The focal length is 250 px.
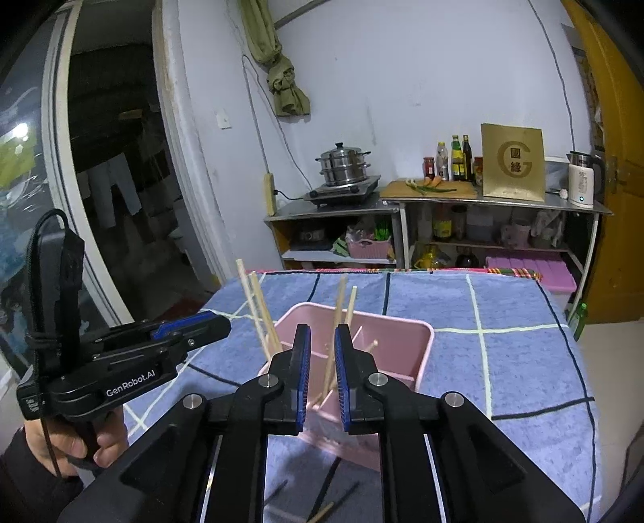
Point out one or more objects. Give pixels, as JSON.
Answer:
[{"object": "free-standing chopstick", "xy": [330, 362]}]

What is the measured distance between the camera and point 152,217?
8.437ft

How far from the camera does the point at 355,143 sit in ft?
4.565

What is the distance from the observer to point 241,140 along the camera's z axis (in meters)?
1.139

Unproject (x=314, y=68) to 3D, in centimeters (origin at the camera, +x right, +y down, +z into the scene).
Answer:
(-4.1, -129.7, 120.7)

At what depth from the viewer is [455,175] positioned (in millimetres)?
1160

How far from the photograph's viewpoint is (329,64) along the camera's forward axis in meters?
1.160

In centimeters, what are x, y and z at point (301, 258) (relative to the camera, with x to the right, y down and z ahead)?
(-10.8, -6.5, 142.5)

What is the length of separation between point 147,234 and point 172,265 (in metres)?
0.562

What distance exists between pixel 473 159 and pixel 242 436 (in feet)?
4.920

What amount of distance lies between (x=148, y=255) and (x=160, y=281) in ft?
1.302

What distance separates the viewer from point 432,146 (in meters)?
1.188

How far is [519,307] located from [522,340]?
0.259 feet

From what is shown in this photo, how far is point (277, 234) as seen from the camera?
1.432 meters

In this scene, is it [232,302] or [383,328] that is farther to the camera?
[232,302]

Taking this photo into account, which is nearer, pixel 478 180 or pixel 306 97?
pixel 478 180

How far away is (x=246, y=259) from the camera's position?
1.283 metres

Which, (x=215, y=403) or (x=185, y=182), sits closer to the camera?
(x=215, y=403)
